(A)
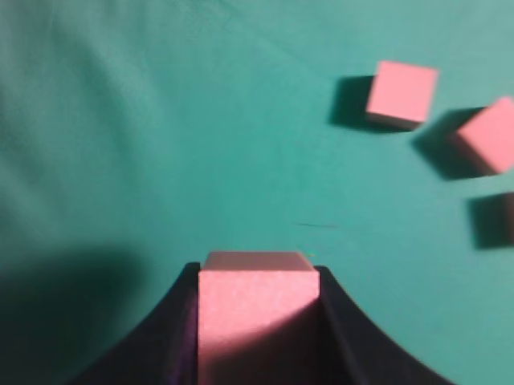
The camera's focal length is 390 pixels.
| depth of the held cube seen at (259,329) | 9.8 centimetres |
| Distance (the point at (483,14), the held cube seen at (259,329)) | 23.9 centimetres |
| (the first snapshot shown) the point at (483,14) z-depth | 23.9 centimetres |
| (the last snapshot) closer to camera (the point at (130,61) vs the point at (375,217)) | The point at (375,217) |
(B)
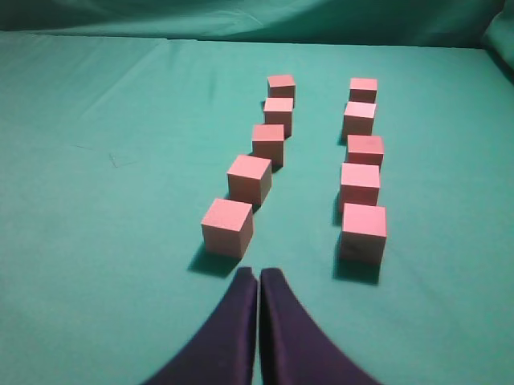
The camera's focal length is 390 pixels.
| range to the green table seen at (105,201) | 34.7 centimetres |
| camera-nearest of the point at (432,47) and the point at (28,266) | The point at (28,266) |
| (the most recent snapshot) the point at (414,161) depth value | 37.8 centimetres |
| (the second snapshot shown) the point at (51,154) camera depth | 41.4 centimetres |
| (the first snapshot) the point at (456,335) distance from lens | 23.6 centimetres |
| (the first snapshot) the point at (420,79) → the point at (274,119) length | 9.2 centimetres |
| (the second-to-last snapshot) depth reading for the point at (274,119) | 26.5 centimetres |
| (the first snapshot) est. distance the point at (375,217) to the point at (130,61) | 20.7 centimetres |
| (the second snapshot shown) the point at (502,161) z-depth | 37.4 centimetres |
